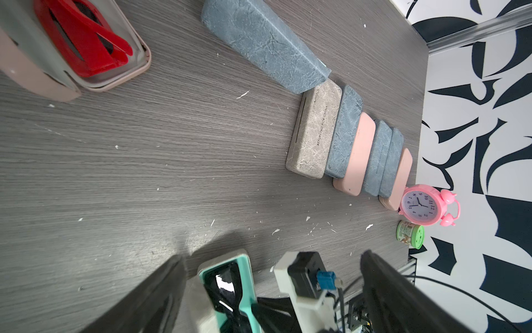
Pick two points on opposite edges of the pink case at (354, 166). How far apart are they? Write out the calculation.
True size ~ 16.7 cm
Opposite edges: (344, 192), (373, 121)
Size in pixels = sqrt((373 - 344)**2 + (192 - 121)**2) = 77 px
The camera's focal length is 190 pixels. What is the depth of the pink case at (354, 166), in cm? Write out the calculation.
Depth = focal length * true size / size in pixels = 190 * 16.7 / 77 = 41.2 cm
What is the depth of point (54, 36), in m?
0.161
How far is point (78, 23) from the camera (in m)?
0.163
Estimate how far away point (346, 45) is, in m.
0.391
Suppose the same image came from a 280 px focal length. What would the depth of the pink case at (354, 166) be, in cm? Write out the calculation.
Depth = focal length * true size / size in pixels = 280 * 16.7 / 77 = 60.7 cm
